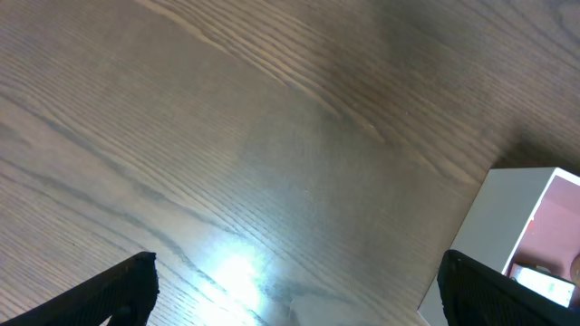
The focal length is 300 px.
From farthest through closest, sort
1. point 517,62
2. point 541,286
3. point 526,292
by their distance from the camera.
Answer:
1. point 517,62
2. point 541,286
3. point 526,292

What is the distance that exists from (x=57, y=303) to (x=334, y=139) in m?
0.309

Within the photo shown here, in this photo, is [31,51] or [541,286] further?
[31,51]

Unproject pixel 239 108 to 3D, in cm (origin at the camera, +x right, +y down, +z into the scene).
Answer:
(-6.3, -6.7, 35.4)

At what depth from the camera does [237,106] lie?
0.355m

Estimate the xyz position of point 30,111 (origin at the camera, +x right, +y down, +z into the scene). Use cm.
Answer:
(-32.5, -6.4, 36.2)

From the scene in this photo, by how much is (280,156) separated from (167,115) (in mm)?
147

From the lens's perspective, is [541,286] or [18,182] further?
[18,182]

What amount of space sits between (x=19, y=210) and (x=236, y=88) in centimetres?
30.6

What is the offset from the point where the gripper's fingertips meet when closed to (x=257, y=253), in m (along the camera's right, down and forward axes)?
(-0.039, 0.072, 0.252)

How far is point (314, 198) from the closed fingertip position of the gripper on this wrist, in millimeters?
254

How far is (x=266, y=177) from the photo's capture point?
35.0 cm

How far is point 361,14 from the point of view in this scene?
35.5cm

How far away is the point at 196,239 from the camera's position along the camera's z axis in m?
0.350

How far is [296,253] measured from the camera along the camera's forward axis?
346mm

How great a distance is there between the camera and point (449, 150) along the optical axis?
13.59 inches

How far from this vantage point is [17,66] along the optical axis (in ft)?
1.196

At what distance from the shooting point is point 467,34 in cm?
35.0

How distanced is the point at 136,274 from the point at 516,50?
442mm

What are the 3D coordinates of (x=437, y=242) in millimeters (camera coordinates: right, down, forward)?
(170, 92, 342)

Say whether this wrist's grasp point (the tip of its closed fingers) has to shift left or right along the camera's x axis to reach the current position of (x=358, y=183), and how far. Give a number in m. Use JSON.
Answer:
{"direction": "right", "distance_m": 0.079}

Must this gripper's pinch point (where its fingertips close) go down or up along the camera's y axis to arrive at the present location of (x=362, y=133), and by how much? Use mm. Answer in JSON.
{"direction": "up", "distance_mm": 69}

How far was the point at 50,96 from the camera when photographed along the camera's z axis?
0.362 m

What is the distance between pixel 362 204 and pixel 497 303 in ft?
0.929

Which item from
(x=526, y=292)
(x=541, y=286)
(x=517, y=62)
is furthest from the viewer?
(x=517, y=62)

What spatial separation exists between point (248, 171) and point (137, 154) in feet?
0.454
